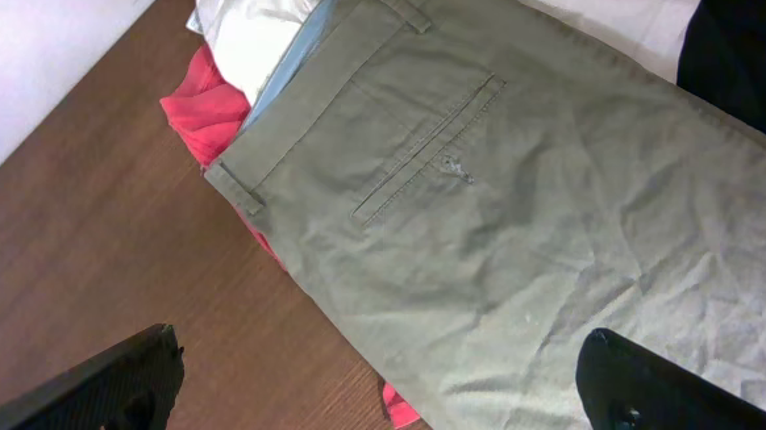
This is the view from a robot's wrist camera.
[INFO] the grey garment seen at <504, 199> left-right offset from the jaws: 7.7 cm right
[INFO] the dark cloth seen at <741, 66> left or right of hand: Right
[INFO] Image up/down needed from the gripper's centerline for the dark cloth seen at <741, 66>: Up
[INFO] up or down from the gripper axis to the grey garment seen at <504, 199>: Down
